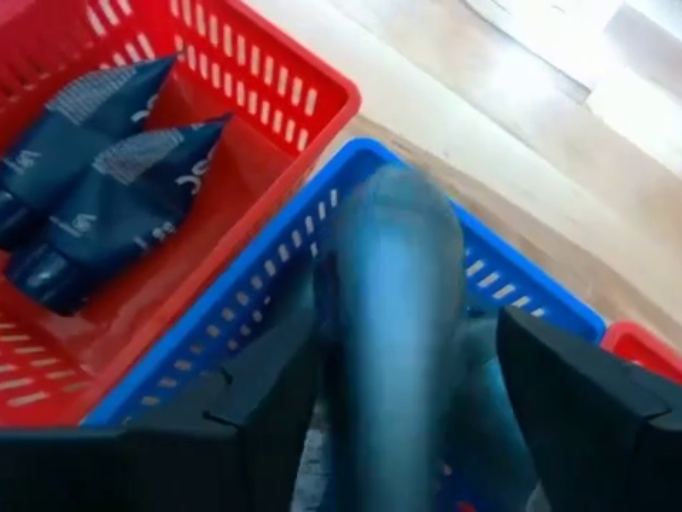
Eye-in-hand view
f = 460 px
| lens-to-surface at 456,130 distance | 0.235 meters |
| range the blue basket seen at 242,305 to the blurred grey tube seen at 398,305 | 0.073 meters |
| farther target (the blue basket seen at 242,305, the blurred grey tube seen at 398,305) | The blue basket |
| the surface at 581,485/the surface at 309,242 closer to camera | The surface at 581,485 |
| the surface at 603,71 z distance from camera | 0.258 meters |
| estimated depth of the surface at 263,51 | 0.177 meters |
| the surface at 581,485 distance from the surface at 263,51 | 0.170 meters |
| depth to the surface at 515,117 | 0.241 meters |
